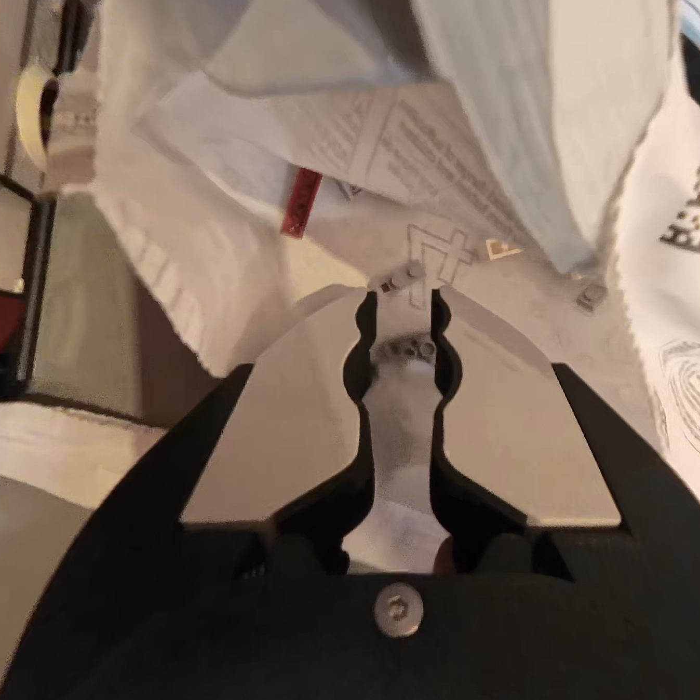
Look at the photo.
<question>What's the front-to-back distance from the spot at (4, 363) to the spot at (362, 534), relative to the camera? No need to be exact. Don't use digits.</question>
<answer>Two centimetres</answer>
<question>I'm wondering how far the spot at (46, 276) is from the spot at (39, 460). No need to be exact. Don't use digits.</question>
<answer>Six centimetres</answer>
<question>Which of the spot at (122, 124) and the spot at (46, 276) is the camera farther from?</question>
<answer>The spot at (46, 276)</answer>
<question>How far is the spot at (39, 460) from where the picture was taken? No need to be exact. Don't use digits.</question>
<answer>Fifteen centimetres</answer>
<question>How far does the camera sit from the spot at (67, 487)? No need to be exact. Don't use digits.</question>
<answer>Fifteen centimetres</answer>
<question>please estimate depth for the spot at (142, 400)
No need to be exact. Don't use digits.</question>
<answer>Fifteen centimetres</answer>
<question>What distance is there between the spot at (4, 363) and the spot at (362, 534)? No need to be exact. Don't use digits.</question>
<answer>Thirteen centimetres</answer>
